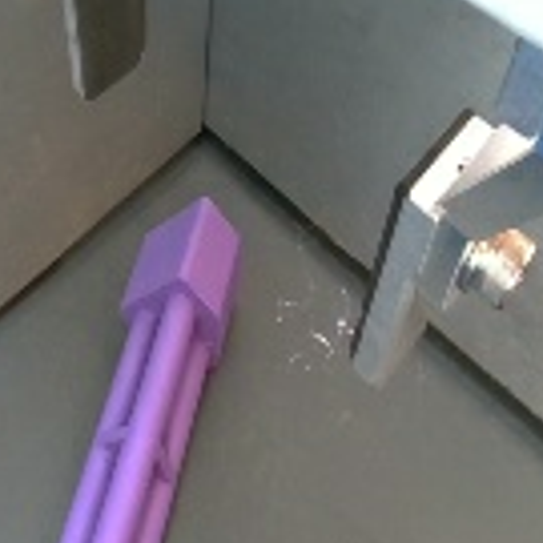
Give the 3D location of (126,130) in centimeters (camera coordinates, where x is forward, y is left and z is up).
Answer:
(37.5, 8.7, 6.4)

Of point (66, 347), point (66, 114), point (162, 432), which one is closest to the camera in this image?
point (162, 432)

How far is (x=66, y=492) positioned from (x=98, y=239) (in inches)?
4.81

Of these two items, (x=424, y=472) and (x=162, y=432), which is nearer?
(x=162, y=432)

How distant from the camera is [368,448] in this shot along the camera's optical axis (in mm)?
320

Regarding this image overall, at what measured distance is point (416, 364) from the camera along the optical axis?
0.348 metres

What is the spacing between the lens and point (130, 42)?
0.458 ft

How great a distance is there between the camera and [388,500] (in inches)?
12.09

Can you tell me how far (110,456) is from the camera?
0.277 metres

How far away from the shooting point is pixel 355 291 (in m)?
0.367

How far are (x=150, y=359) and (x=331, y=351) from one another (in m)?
0.107

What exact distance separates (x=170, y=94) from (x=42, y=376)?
156 millimetres

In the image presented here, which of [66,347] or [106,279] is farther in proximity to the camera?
[106,279]

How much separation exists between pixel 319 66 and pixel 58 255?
0.173m

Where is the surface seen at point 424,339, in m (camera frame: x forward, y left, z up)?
(0.356, -0.082, -0.028)

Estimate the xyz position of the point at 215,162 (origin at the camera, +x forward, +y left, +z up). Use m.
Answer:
(0.407, 0.037, 0.052)

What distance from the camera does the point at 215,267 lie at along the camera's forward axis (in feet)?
1.012

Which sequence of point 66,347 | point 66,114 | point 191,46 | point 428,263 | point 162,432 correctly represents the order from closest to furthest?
point 428,263
point 162,432
point 66,347
point 66,114
point 191,46

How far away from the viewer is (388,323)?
0.412 feet

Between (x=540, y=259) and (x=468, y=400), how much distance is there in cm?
6.3

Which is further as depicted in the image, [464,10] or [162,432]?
[464,10]

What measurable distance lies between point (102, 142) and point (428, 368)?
0.678ft

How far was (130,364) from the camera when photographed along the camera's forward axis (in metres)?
0.300
